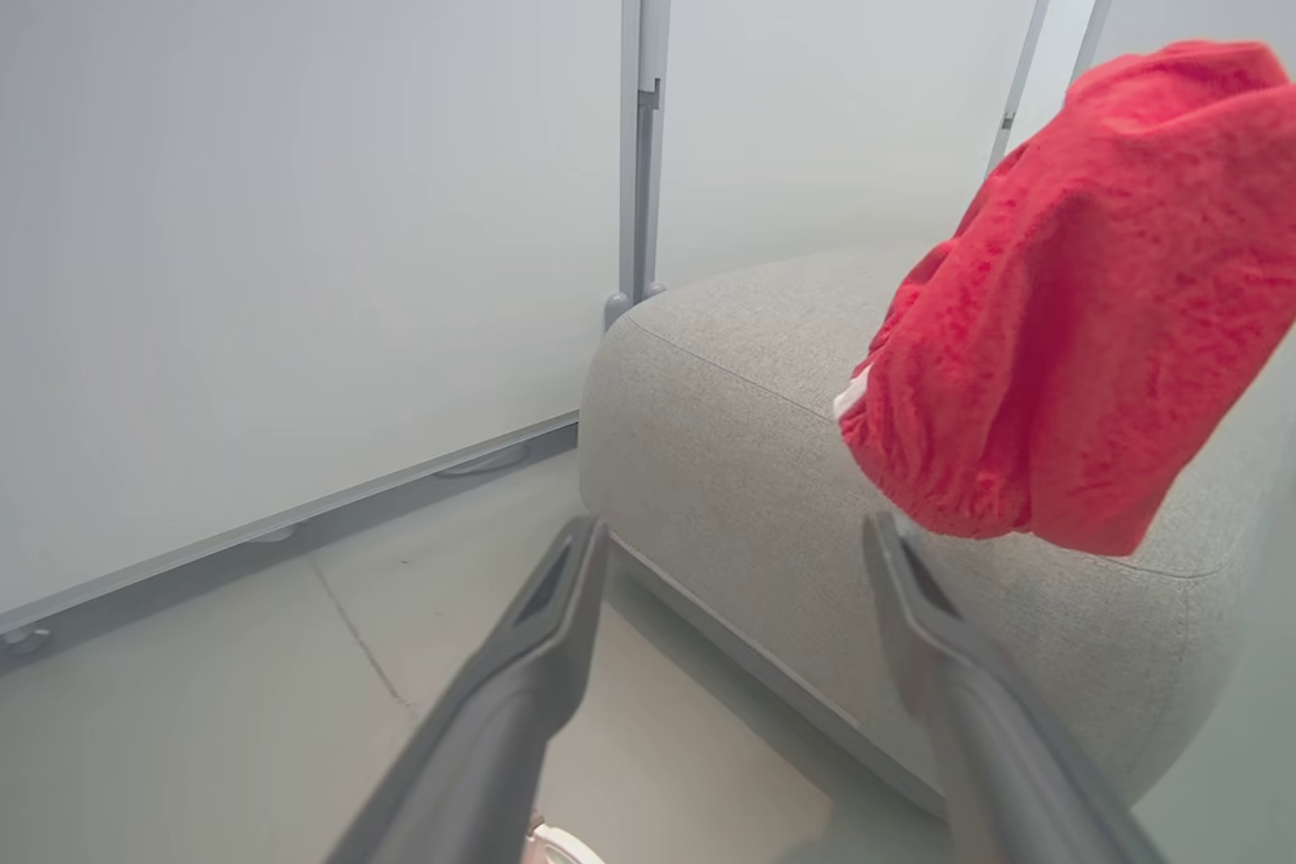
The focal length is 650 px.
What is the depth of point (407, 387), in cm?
71.6
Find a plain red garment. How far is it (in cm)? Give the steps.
Location: (1092, 316)
Opposite edges: (936, 531), (1273, 56)
Span in pixels = √((1273 - 936)² + (531 - 56)²) = 582 px
True span ≈ 15.8 cm
Distance from the camera = focal length × true span / span in pixels = 650 × 15.8 / 582 = 17.6 cm
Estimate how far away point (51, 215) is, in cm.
43.4
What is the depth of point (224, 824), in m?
0.47
